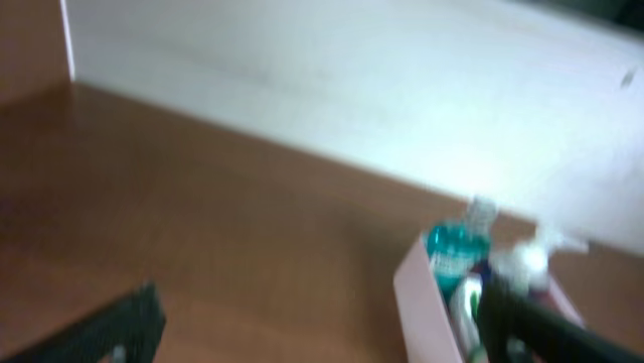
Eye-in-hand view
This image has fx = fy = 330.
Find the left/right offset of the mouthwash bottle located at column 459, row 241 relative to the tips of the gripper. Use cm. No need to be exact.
right: 16 cm

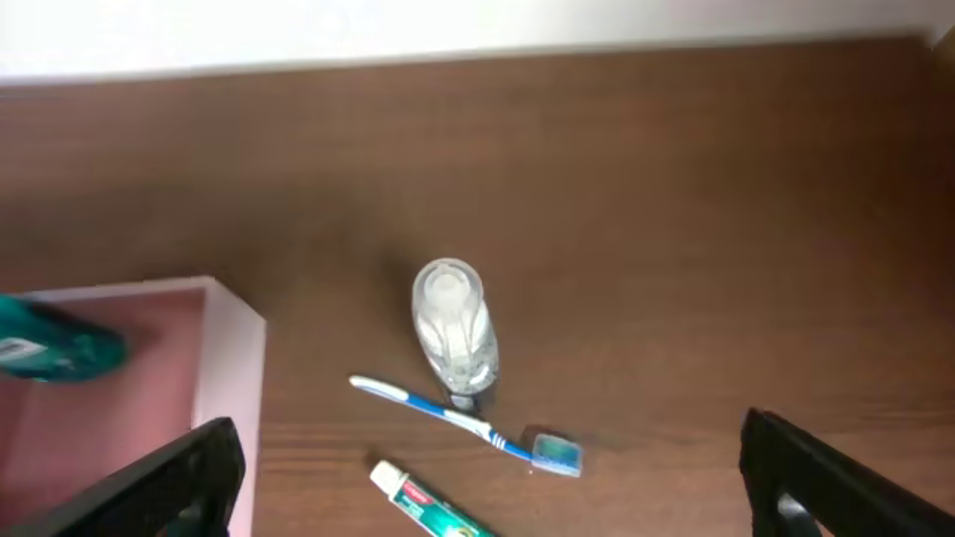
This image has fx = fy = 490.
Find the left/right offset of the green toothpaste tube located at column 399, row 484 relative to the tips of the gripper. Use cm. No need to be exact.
left: 5 cm

